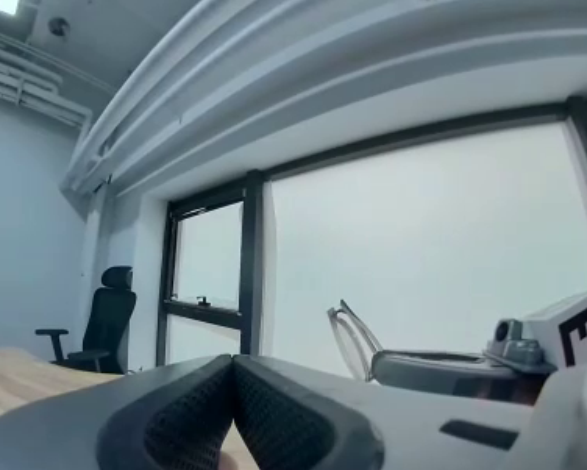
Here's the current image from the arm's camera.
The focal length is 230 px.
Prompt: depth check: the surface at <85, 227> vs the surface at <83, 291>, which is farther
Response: the surface at <85, 227>

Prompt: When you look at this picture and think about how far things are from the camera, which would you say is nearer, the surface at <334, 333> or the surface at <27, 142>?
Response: the surface at <334, 333>

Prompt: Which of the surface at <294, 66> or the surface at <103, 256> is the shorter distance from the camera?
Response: the surface at <294, 66>

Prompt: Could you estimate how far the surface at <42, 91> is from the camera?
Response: 1.18 metres

